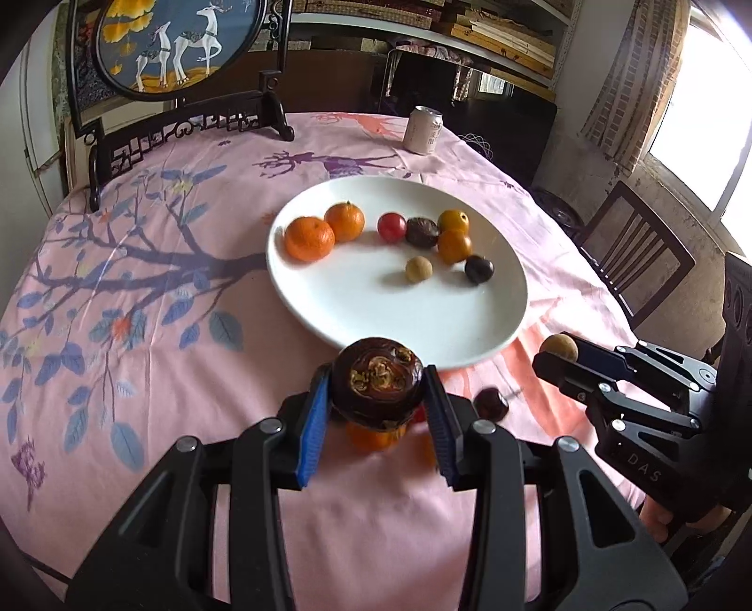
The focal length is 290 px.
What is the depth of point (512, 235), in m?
0.376
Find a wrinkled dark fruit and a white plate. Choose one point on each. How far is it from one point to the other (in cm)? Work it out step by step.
Wrinkled dark fruit: at (374, 385), depth ≈ 11.0 cm
White plate: at (356, 293), depth ≈ 25.3 cm
Offset across the image ≈ 4.1 cm
Depth offset = 25.3 - 11.0 = 14.3 cm
Straight-line distance = √(offset across the image² + depth offset²) = √(4.1² + 14.3²) = 14.9 cm
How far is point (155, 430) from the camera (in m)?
0.145
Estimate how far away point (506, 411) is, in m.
0.192
